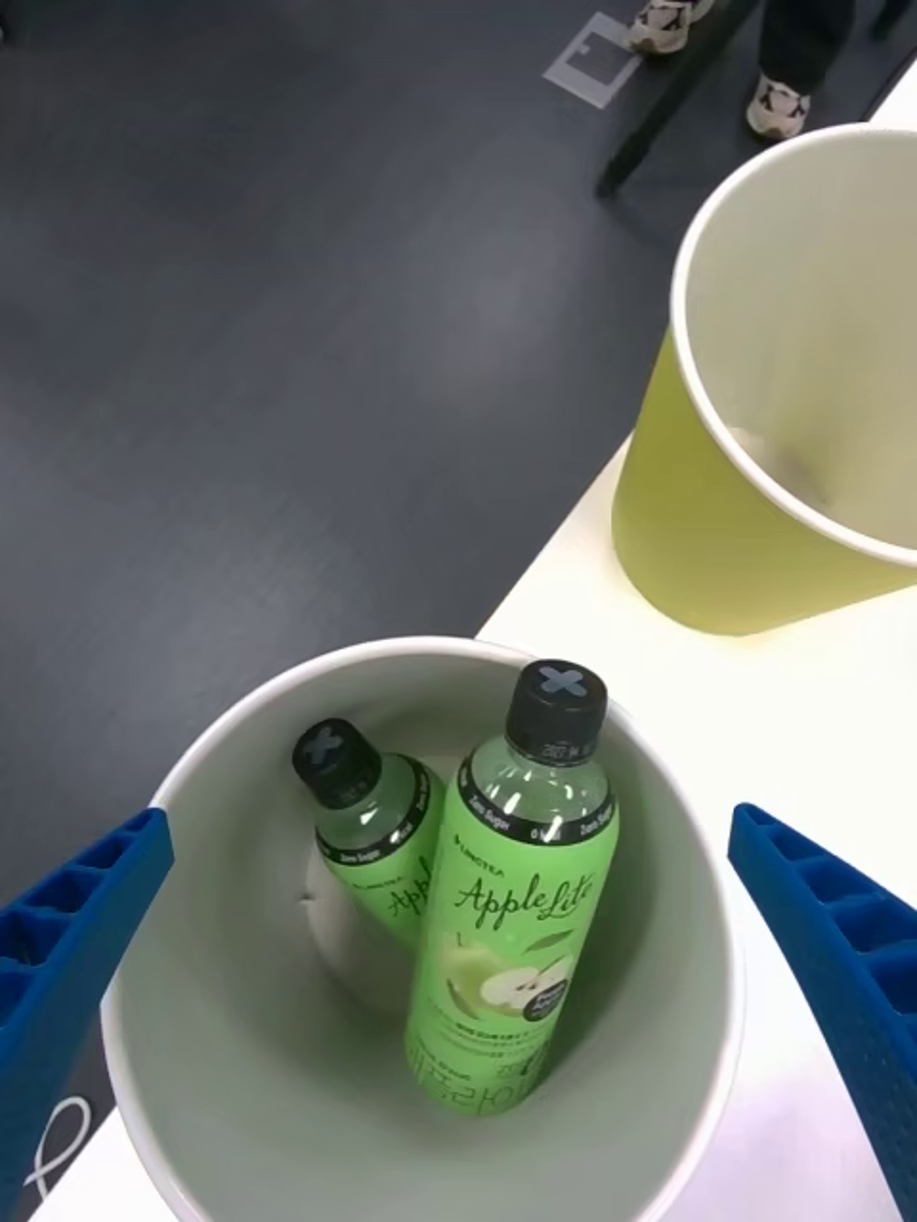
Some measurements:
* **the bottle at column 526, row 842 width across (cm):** 6
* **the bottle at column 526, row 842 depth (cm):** 24
